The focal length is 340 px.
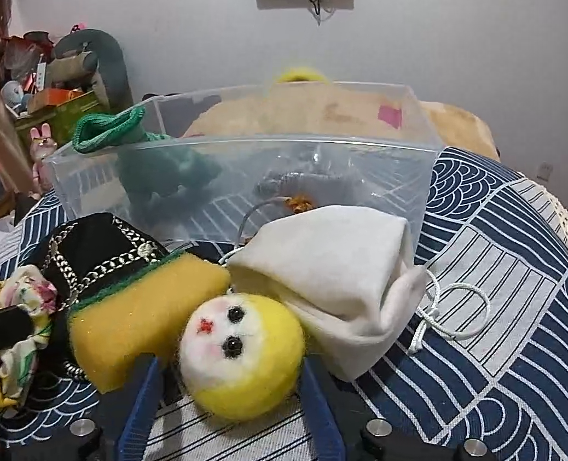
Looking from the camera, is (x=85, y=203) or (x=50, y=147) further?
(x=50, y=147)

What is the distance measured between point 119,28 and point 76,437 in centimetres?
194.1

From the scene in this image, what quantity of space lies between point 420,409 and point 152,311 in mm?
112

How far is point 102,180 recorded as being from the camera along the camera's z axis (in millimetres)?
200

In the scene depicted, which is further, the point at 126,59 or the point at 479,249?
the point at 126,59

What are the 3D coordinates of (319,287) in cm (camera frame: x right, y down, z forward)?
(1.2, 2.0, 11.7)

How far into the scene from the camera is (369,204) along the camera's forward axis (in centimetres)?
17.0

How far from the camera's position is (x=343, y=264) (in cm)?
12.0

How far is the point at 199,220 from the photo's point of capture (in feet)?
0.671

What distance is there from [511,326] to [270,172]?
0.481 feet

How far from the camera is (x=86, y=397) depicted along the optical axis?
0.121m

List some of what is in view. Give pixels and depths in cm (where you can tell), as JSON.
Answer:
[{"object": "clear bin", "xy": [347, 159]}, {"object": "sponge", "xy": [139, 313], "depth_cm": 11.3}]

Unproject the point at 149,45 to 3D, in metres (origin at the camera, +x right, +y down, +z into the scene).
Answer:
(-0.633, -0.989, 1.464)

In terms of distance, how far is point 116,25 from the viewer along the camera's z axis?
1.403 m

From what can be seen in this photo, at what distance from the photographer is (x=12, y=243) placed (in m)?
0.261

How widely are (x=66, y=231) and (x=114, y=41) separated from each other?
5.703 ft

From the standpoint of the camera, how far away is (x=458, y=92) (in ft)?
4.291

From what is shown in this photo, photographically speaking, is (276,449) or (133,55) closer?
(276,449)
